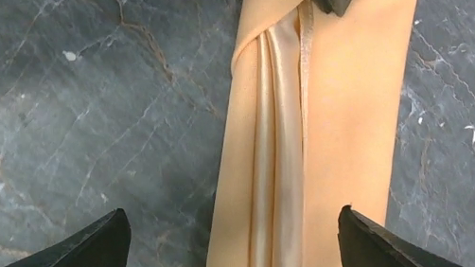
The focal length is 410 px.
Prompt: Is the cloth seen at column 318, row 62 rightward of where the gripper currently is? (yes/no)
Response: yes

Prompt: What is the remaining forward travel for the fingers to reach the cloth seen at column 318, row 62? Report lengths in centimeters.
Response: around 7.9 centimetres

